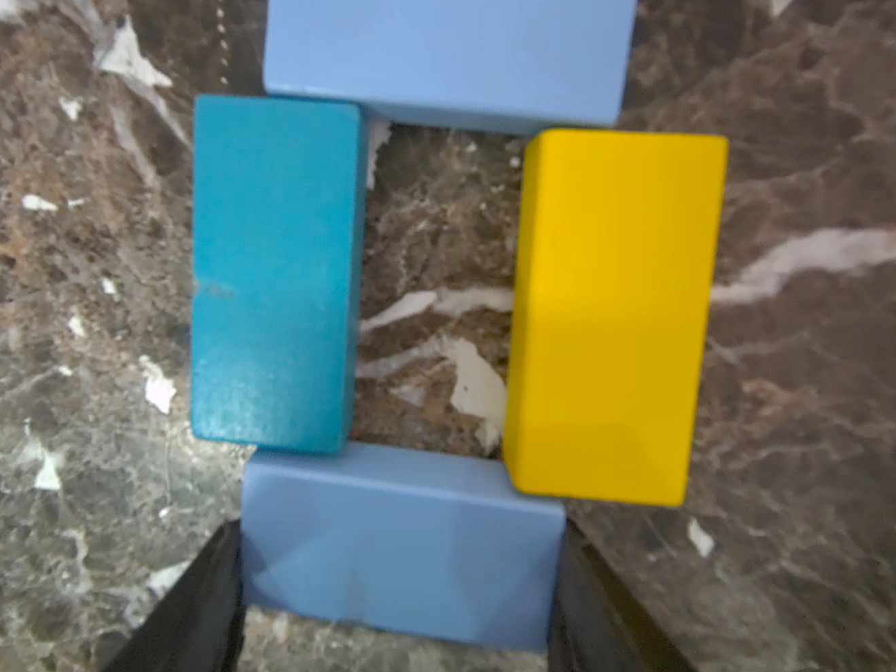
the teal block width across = 3.1 centimetres
